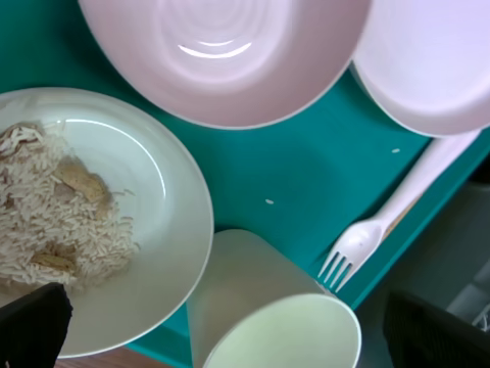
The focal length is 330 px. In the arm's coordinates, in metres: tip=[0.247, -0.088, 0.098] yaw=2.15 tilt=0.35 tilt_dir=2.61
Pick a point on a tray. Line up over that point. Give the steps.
Tray: at (302, 174)
Where the gripper would land: (176, 207)
Gap right in the picture: about 0.086 m
Gap up in the picture: about 0.005 m
Picture right, in the arm's axes = (cos(yaw), sin(yaw)) = (cos(2.15), sin(2.15)) = (-0.547, 0.837)
Picture up, in the arm's axes = (-sin(yaw), cos(yaw)) = (-0.837, -0.547)
Move = gap right * picture right + gap up * picture up = 0.086 * (-0.547, 0.837) + 0.005 * (-0.837, -0.547) = (-0.051, 0.069) m
Goal = tip + move = (0.247, -0.088) + (-0.051, 0.069) = (0.196, -0.019) m
Length of the move = sqrt((-0.051)^2 + 0.069^2) = 0.086 m
Lined up before moving (within 0.02 m)? 0.086 >= 0.02, so no
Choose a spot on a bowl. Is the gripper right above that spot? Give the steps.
Bowl: at (126, 146)
Where the gripper would land: (176, 207)
Gap right in the picture: about -0.021 m
Gap up in the picture: about 0.028 m
Picture right, in the arm's axes = (cos(yaw), sin(yaw)) = (cos(2.15), sin(2.15)) = (-0.547, 0.837)
Picture up, in the arm's axes = (-sin(yaw), cos(yaw)) = (-0.837, -0.547)
Move = gap right * picture right + gap up * picture up = -0.021 * (-0.547, 0.837) + 0.028 * (-0.837, -0.547) = (-0.012, -0.033) m
Goal = tip + move = (0.247, -0.088) + (-0.012, -0.033) = (0.235, -0.121) m
Length of the move = sqrt((-0.012)^2 + (-0.033)^2) = 0.035 m
Lined up (within 0.02 m)? 0.035 >= 0.02, so no
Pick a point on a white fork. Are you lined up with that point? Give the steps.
White fork: at (356, 244)
Where the gripper would land: (176, 207)
Gap right in the picture: about 0.129 m
Gap up in the picture: about -0.049 m
Picture right, in the arm's axes = (cos(yaw), sin(yaw)) = (cos(2.15), sin(2.15)) = (-0.547, 0.837)
Picture up, in the arm's axes = (-sin(yaw), cos(yaw)) = (-0.837, -0.547)
Move = gap right * picture right + gap up * picture up = 0.129 * (-0.547, 0.837) + (-0.049) * (-0.837, -0.547) = (-0.030, 0.135) m
Goal = tip + move = (0.247, -0.088) + (-0.030, 0.135) = (0.217, 0.047) m
Length of the move = sqrt((-0.030)^2 + 0.135^2) = 0.138 m
Lined up (within 0.02 m)? 0.138 >= 0.02, so no
